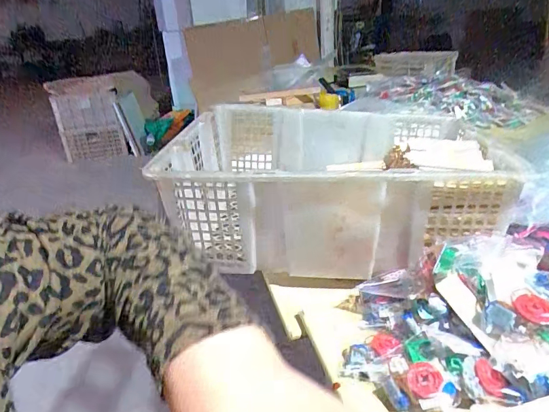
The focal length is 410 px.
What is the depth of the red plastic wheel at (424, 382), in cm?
39.1
